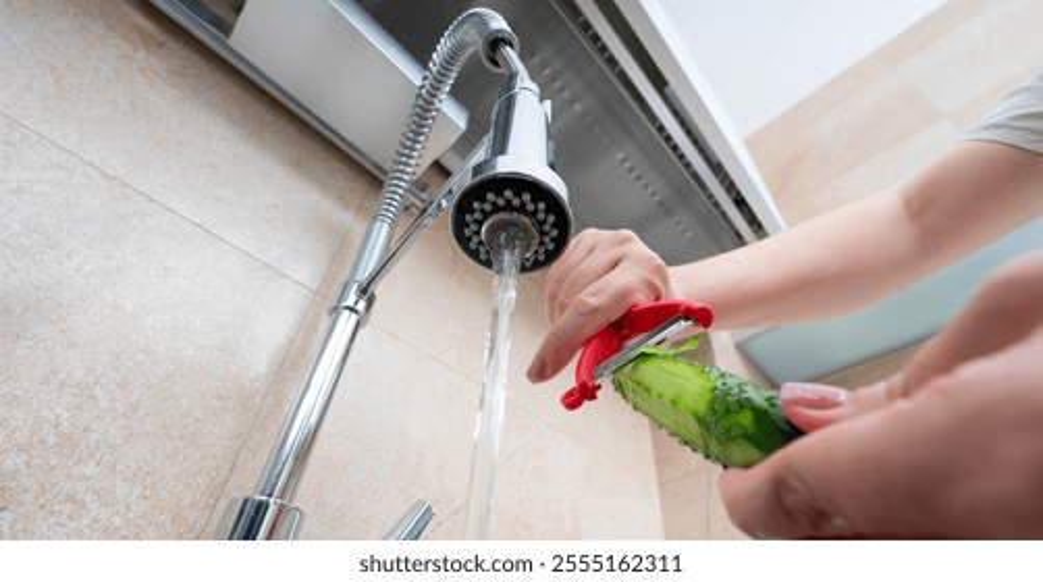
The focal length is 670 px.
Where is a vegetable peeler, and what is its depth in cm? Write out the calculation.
Position in the image: (630, 344)
Endpoints: (562, 395), (694, 302)
Apparent size = √((694 - 562)² + (395 - 302)²) = 161 px
Real size ≈ 7.3 cm
Depth = focal length × real size / apparent size = 670 × 7.3 / 161 = 30.4 cm
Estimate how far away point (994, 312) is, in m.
0.15
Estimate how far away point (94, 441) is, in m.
0.42
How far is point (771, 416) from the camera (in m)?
0.18
